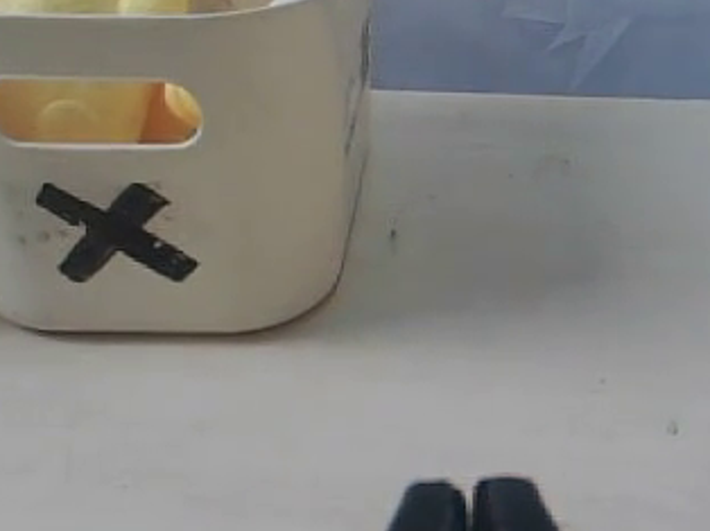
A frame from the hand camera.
Quick one: depth of the point at (222, 520)? Say it as you would aloud.
Answer: Fifteen inches.
what's the real distance the point at (525, 315) to the point at (222, 520)
Say it as you would aloud.
Answer: Six inches.
Am I right that the point at (677, 125) is closer to the camera than the point at (326, 168), or not?
Answer: Nope.
How far away from the viewer does the point at (561, 486) sit? Say it as you would aloud.
Answer: Fifteen inches.
What's the distance to the point at (281, 89) from the camera position? Say it as you would aloud.
Answer: Sixteen inches.
I'm wondering how far the point at (326, 168) is from the point at (677, 125). Say it as you would aloud.
Answer: Eleven inches.
